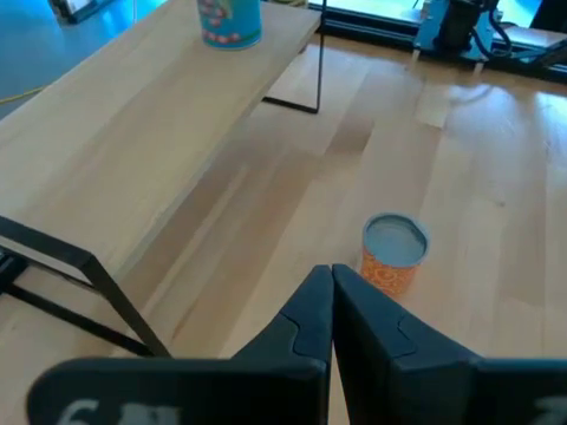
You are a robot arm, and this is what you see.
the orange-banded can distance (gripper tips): 286 millimeters
